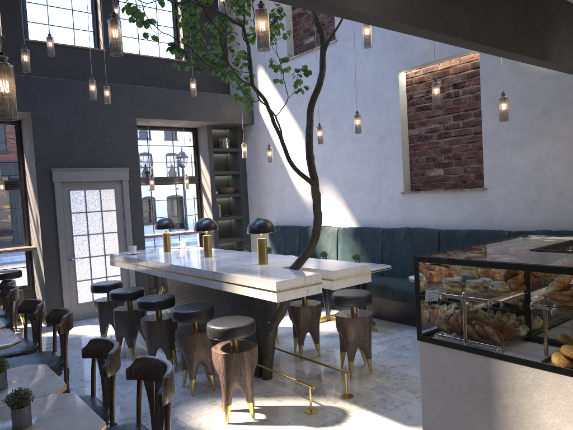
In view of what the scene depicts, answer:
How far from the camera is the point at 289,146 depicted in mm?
8417

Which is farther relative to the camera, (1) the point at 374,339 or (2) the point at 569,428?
(1) the point at 374,339

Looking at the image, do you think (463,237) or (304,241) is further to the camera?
(304,241)

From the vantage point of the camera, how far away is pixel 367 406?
12.6ft

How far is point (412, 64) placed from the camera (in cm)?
635

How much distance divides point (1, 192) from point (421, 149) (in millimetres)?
5889

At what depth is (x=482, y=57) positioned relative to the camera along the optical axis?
221 inches

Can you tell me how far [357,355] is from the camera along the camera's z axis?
16.5 feet

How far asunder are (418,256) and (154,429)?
5.33ft

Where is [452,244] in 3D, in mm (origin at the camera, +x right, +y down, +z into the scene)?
(1967, 299, 5884)

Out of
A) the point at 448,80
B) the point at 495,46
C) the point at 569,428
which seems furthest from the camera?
the point at 448,80

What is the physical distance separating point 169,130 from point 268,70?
6.81ft

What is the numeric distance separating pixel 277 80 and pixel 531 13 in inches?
77.9

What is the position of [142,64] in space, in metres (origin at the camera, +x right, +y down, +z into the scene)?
(-2.50, -2.70, 8.63)

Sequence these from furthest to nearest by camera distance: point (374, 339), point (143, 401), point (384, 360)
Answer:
point (374, 339) > point (384, 360) > point (143, 401)

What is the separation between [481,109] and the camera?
5657 millimetres

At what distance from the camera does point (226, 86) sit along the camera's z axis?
968cm

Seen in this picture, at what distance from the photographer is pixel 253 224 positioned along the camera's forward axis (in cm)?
438

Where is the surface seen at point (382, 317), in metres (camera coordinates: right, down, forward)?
(1.23, 1.25, 6.34)

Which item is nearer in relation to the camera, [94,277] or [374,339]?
[374,339]

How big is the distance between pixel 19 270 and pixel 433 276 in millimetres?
6300

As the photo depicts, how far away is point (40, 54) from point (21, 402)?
699 centimetres

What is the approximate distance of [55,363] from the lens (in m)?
3.69
